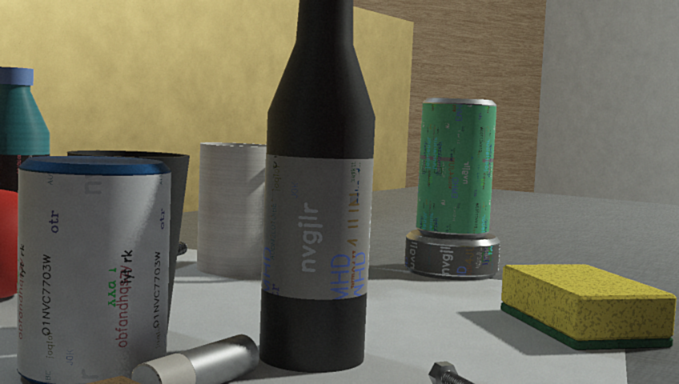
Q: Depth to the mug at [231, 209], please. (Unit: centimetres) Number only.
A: 69.5
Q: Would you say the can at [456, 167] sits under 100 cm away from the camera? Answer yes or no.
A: Yes
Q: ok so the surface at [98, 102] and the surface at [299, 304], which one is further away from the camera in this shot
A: surface at [98, 102]
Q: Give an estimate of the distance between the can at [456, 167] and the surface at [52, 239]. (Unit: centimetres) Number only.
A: 41.0
